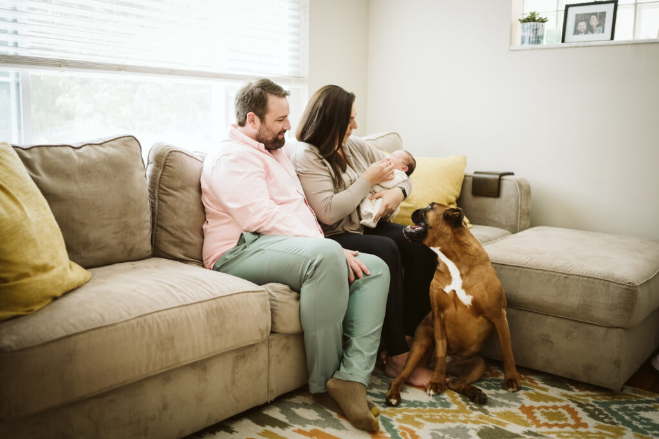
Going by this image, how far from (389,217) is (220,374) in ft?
3.59

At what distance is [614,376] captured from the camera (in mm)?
2033

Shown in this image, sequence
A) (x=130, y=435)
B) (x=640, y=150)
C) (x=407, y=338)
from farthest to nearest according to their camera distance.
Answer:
(x=640, y=150), (x=407, y=338), (x=130, y=435)

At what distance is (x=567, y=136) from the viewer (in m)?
3.11

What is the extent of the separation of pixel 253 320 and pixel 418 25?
2.60 m

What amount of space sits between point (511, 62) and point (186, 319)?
2.54 metres

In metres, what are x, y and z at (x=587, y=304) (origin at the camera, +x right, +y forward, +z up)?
(0.96, 2.06, -0.32)

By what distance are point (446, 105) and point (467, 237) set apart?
1679mm

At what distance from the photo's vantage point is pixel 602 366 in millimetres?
2053

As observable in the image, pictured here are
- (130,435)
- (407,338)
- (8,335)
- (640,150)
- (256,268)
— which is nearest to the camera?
(8,335)

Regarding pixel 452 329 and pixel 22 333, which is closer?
pixel 22 333

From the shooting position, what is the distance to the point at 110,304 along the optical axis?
1467 millimetres

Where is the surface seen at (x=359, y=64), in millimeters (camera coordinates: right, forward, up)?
(206, 3807, 1069)

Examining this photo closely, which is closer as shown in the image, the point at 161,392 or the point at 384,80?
the point at 161,392

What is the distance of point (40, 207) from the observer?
5.08 feet

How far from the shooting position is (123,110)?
2.62m

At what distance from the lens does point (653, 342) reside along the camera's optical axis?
237 centimetres

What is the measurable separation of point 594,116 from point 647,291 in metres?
1.29

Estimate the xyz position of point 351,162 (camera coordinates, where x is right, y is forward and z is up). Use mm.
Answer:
(98, 2428, 249)

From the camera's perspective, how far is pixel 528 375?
7.30ft

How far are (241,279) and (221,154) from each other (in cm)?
49

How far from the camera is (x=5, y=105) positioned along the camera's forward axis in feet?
7.39

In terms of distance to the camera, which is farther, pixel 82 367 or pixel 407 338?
pixel 407 338
